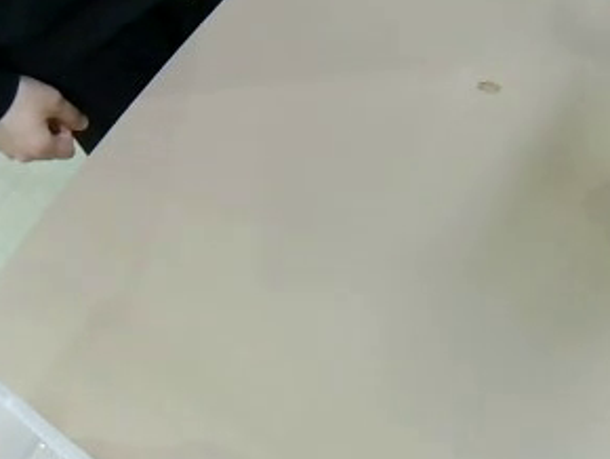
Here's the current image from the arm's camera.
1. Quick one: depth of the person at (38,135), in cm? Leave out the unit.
72.9
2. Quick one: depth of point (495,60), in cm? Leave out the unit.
54.7
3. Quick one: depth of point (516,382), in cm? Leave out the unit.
45.2
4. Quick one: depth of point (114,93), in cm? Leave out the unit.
77.7
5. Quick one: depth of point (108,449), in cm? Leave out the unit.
50.2
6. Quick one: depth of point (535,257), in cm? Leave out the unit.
48.0
